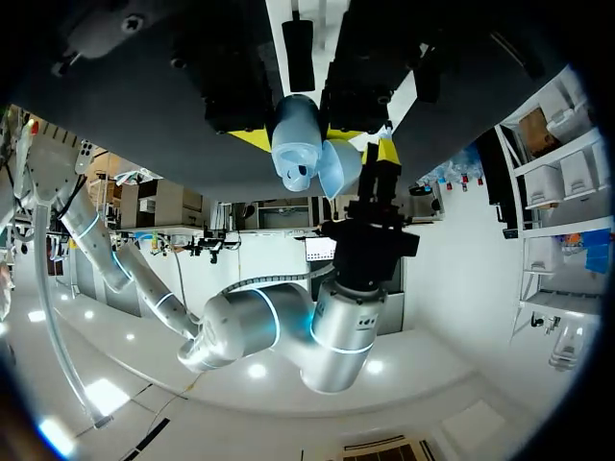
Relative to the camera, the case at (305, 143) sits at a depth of 0.08 m.
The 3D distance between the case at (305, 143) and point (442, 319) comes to 3.05 m.
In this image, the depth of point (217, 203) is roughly 2.52 m.
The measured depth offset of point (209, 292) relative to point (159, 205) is 1.06 m.
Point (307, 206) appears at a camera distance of 2.58 m.
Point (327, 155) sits 0.10 m from the camera.
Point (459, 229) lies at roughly 1.80 m from the camera.
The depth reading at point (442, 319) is 2.02 m.
